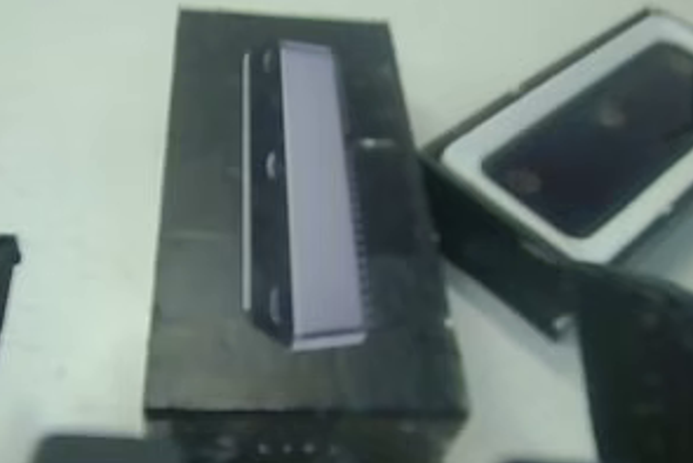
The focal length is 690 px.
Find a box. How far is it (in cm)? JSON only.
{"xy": [301, 341], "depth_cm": 11.8}
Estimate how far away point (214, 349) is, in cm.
11.5
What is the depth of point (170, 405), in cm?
10.9
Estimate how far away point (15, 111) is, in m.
0.179
